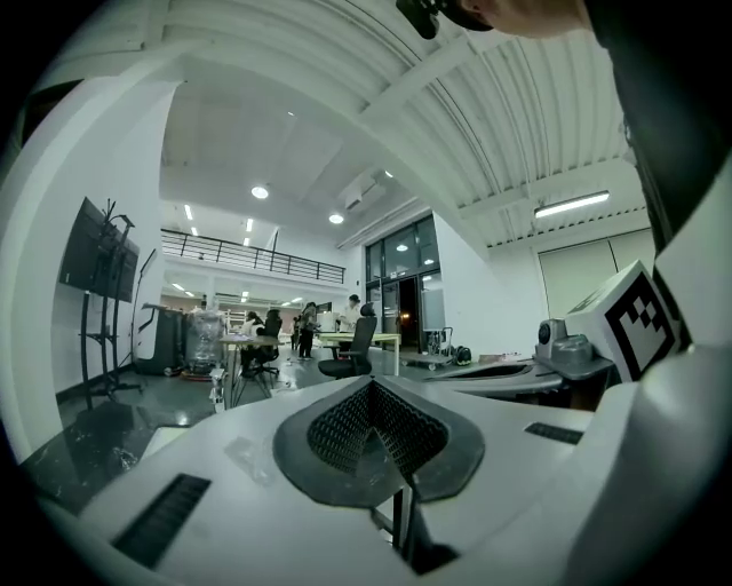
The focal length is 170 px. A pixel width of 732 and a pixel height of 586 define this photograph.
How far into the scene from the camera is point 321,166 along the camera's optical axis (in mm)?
4345

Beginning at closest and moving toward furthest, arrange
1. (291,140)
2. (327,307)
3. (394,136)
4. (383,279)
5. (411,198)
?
(394,136), (291,140), (411,198), (383,279), (327,307)

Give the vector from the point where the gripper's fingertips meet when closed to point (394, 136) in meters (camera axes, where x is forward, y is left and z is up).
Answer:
(1.096, -0.216, 1.419)

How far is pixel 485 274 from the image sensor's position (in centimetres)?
346.1

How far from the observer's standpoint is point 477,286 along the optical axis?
11.748 feet

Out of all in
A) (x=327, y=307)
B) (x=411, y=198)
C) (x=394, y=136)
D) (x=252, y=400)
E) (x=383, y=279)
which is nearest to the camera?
(x=394, y=136)

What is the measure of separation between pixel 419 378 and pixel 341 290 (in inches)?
188.98

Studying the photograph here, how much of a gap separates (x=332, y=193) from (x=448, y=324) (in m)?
5.45

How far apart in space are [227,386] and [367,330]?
2086mm

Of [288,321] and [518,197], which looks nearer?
[518,197]

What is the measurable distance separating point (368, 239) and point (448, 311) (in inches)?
154.26

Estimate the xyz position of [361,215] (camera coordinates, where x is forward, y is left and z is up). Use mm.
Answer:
(6310, 250, 2935)

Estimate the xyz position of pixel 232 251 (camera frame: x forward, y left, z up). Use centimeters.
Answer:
(485.6, 455.8, 137.4)

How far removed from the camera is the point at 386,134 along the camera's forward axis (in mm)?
1153

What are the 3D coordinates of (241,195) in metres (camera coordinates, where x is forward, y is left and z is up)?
(4.642, 4.299, 3.299)

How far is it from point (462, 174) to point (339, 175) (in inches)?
168.63

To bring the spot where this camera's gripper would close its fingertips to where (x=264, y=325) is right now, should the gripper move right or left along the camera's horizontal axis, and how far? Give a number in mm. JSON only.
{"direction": "left", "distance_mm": 1661}

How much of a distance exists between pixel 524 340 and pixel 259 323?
4.98 meters

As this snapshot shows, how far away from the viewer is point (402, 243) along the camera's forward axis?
19.108ft

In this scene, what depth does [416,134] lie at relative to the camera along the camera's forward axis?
4.032 feet

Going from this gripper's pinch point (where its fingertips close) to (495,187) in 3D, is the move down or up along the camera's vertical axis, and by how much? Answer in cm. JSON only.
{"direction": "up", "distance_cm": 138.4}

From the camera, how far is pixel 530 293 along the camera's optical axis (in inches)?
108.65

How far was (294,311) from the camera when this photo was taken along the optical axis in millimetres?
7148

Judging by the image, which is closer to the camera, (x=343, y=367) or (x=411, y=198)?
(x=343, y=367)

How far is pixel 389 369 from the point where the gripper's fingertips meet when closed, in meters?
3.57

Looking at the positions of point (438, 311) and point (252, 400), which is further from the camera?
point (438, 311)

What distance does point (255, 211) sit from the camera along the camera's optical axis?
5.07m
